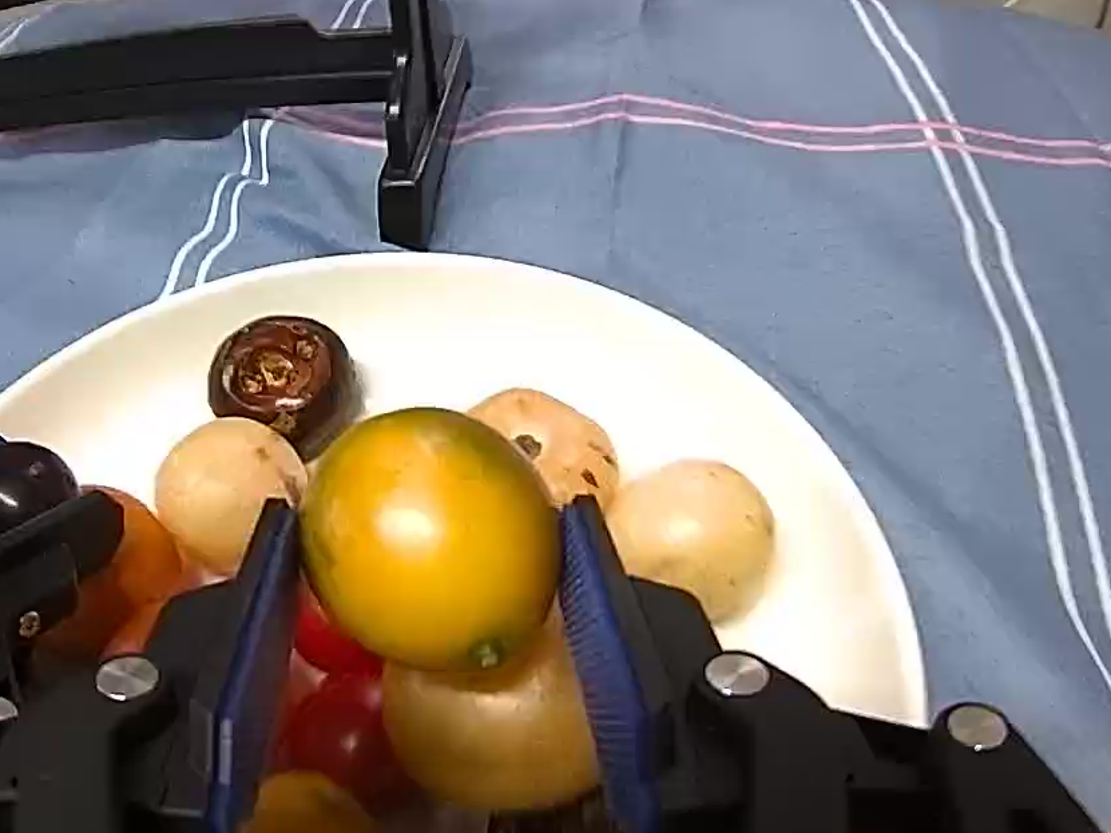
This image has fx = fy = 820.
If I nudge the pale round fruit at (x=695, y=523) closer to the yellow-green round fruit at (x=428, y=528), which way does it travel in the photo, left or right?
Answer:
left
If the picture were reflected across its vertical centre line, is the pale round fruit at (x=695, y=523) then to the right or left of the yellow-green round fruit at (x=428, y=528)?
Answer:
left
